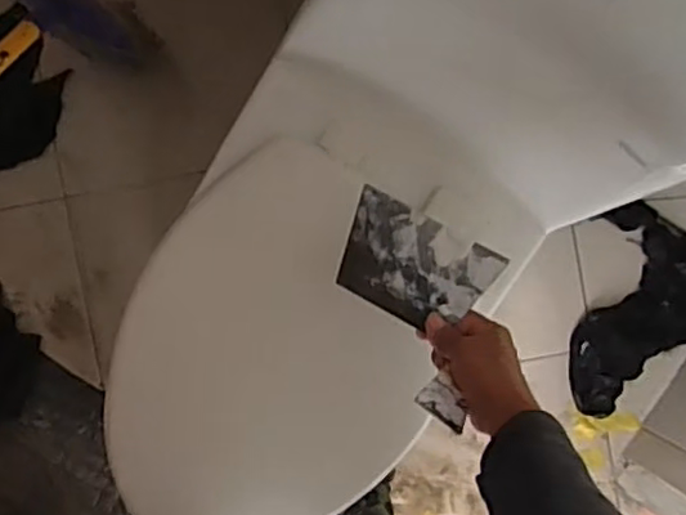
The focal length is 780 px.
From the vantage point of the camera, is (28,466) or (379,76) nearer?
(379,76)

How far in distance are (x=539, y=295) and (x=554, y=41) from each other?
2.389ft

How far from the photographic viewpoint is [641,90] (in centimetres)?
64.4

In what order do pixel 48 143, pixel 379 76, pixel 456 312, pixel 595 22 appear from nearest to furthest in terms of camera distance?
pixel 595 22 < pixel 456 312 < pixel 379 76 < pixel 48 143

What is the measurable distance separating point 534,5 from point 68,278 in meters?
0.916

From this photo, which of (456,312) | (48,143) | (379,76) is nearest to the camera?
(456,312)

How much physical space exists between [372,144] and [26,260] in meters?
0.722

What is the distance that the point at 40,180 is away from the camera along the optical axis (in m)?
1.290

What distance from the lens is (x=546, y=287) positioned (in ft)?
4.457

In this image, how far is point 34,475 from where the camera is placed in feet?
4.256

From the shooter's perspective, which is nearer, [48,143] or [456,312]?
[456,312]

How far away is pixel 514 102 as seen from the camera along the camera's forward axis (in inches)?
30.12

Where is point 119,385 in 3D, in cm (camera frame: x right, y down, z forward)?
(-25.4, 14.5, 87.5)

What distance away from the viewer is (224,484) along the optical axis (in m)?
0.876

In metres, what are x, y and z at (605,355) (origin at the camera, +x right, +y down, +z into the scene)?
(0.446, 0.168, 1.360)

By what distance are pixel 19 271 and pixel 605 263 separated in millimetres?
989

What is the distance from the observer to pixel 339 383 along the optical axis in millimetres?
873

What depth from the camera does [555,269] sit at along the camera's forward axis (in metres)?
1.349

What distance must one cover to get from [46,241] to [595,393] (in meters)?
0.960

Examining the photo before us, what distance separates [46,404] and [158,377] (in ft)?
1.742

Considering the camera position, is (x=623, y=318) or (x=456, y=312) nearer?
(x=456, y=312)

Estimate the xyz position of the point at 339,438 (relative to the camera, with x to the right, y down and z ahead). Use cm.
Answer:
(-0.5, 20.2, 87.5)

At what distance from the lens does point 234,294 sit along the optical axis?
0.870 meters
